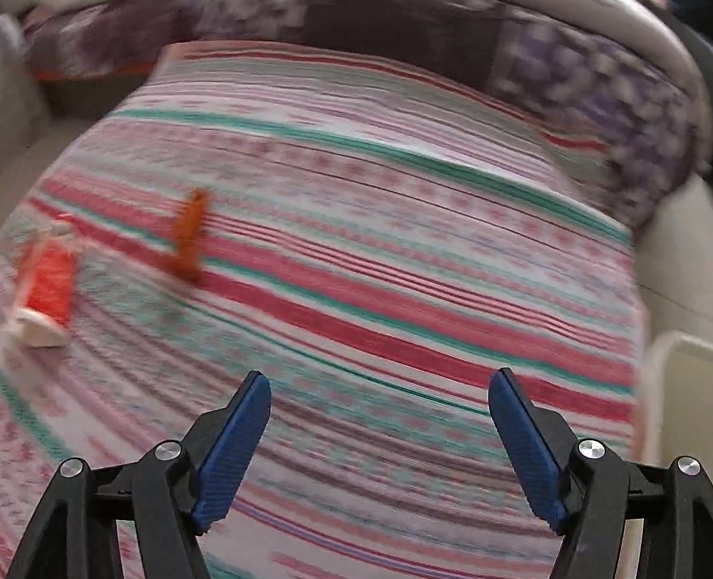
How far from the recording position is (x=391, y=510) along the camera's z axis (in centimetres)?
16.5

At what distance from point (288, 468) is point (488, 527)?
0.11 metres

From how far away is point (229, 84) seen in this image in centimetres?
35.7

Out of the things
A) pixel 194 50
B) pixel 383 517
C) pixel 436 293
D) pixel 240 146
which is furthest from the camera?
pixel 194 50

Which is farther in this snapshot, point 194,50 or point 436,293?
point 194,50

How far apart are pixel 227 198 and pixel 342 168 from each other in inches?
3.71

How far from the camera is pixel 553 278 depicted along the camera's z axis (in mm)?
234

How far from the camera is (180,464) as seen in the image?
6.9 cm

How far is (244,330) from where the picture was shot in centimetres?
21.7

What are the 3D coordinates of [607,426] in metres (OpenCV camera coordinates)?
(0.154, 0.086, 0.178)

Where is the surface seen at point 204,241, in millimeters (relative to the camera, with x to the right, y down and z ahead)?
(-112, -35, 253)

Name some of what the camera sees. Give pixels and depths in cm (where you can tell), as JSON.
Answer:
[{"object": "bed", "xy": [388, 247], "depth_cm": 24.6}, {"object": "red packet", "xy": [47, 295]}, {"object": "orange wrapper", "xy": [188, 235], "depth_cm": 23.4}]

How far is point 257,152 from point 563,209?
25.8cm

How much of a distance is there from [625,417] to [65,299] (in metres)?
0.39

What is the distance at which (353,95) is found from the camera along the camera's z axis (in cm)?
33.4

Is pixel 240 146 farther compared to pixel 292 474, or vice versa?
pixel 240 146

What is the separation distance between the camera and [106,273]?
0.784 ft

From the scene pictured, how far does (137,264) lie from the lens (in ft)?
0.80
